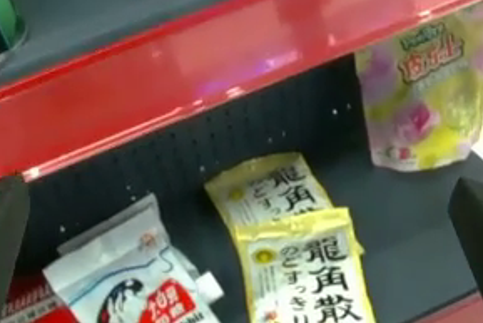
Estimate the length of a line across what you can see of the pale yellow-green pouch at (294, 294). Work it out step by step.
Physical size: about 12.2 cm
Edge pixels: (248, 301), (364, 284)
Size in pixels = sqrt((364 - 248)^2 + (301 - 284)^2) = 117 px
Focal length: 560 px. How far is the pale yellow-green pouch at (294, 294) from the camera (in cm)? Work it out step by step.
Depth = focal length * physical size / size in pixels = 560 * 12.2 / 117 = 58.4 cm
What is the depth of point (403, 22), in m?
0.259
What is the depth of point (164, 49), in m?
0.238
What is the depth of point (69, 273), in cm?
61.8
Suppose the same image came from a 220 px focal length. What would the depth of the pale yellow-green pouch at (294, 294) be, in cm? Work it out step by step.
Depth = focal length * physical size / size in pixels = 220 * 12.2 / 117 = 22.9 cm
